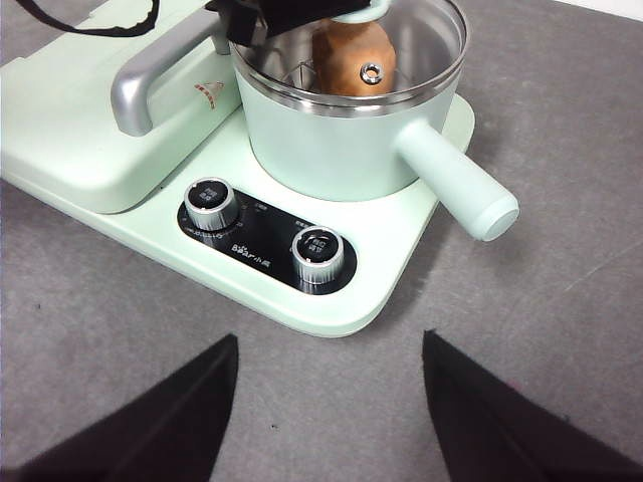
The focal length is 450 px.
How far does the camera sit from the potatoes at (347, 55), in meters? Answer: 0.298
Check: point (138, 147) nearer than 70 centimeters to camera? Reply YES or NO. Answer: YES
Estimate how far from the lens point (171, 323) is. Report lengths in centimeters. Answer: 33.4
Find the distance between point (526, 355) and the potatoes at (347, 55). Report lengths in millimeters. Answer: 240
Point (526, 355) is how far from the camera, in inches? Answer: 12.6
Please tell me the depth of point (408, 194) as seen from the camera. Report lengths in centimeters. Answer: 33.6
